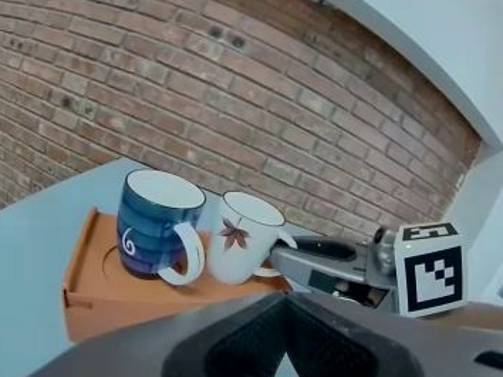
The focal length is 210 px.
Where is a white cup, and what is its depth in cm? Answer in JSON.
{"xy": [249, 226], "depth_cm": 20.4}
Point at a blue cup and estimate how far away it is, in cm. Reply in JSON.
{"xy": [159, 208], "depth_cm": 15.1}
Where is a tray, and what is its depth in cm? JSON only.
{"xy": [103, 299], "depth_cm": 13.6}
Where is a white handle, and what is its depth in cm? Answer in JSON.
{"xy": [185, 231], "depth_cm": 16.2}
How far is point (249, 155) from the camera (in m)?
0.623
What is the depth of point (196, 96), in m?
0.550
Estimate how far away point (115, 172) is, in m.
0.457
